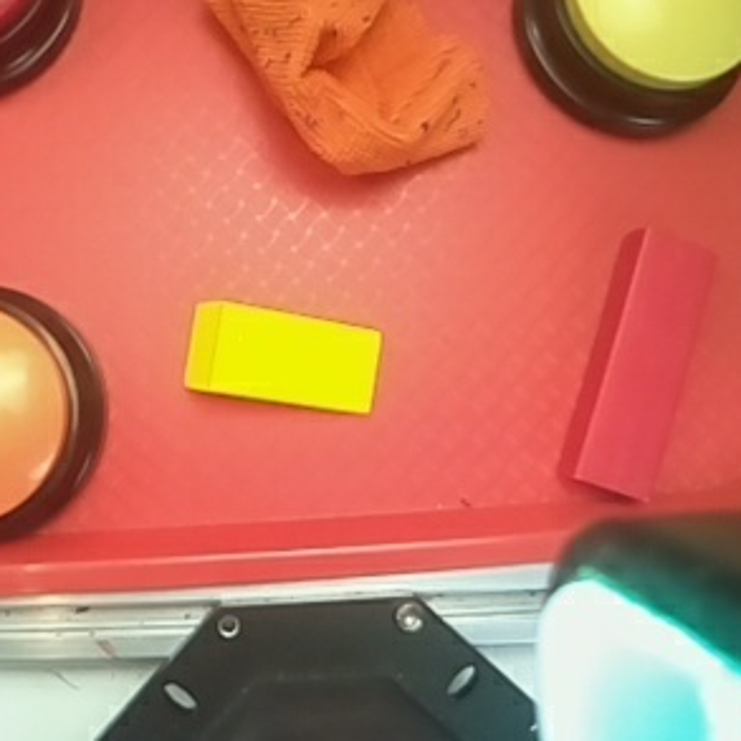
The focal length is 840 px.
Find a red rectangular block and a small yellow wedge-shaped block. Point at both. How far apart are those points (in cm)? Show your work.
Red rectangular block: at (641, 362), depth ≈ 28.9 cm
Small yellow wedge-shaped block: at (279, 357), depth ≈ 28.7 cm
Difference in the image plane ≈ 12.7 cm
Depth difference = 28.9 − 28.7 = 0.2 cm
Total distance = √(difference in the image plane² + depth difference²) = √(12.7² + 0.2²) = 12.7 cm
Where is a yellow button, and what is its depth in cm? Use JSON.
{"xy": [653, 6], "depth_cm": 27.7}
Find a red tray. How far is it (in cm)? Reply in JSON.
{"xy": [140, 190], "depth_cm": 30.4}
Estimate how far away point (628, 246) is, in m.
0.30
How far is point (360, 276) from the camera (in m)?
0.30
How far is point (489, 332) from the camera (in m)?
0.30
